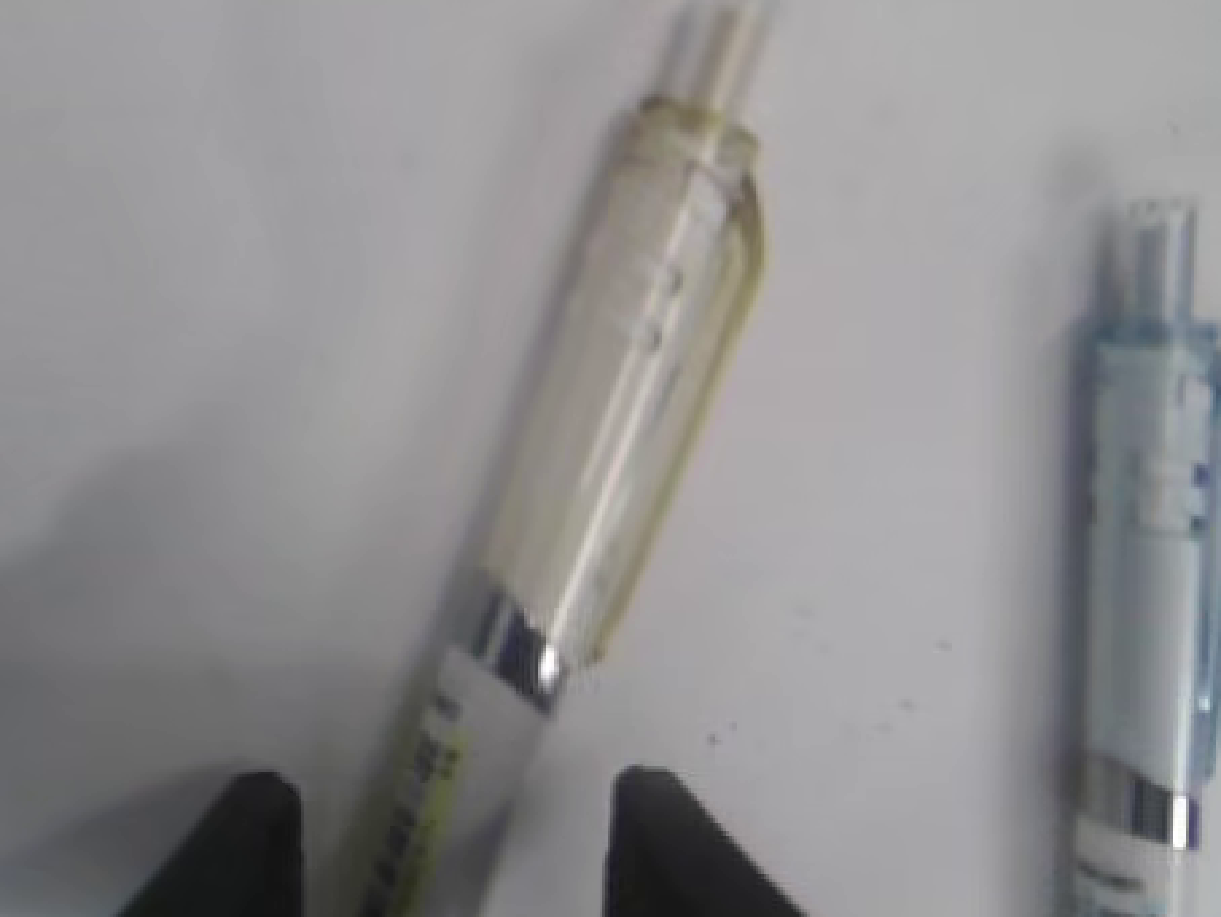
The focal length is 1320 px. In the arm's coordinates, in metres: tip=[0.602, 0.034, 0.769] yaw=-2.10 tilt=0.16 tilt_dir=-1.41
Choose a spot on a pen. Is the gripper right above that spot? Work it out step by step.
Pen: at (1168, 402)
Spot straight below the gripper: (455, 868)
Gap right in the image: about 0.065 m
Gap up in the image: about 0.041 m
Image right, in the arm's axes = (cos(yaw), sin(yaw)) = (cos(-2.10), sin(-2.10)) = (-0.505, -0.863)
Image up, in the arm's axes = (-sin(yaw), cos(yaw)) = (0.863, -0.505)
Move = gap right * image right + gap up * image up = 0.065 * (-0.505, -0.863) + 0.041 * (0.863, -0.505) = (0.003, -0.077) m
Target = tip + move = (0.602, 0.034) + (0.003, -0.077) = (0.605, -0.043) m
Length of the move = sqrt(0.003^2 + (-0.077)^2) = 0.077 m
Lined up (within 0.02 m)? 0.077 >= 0.02, so no
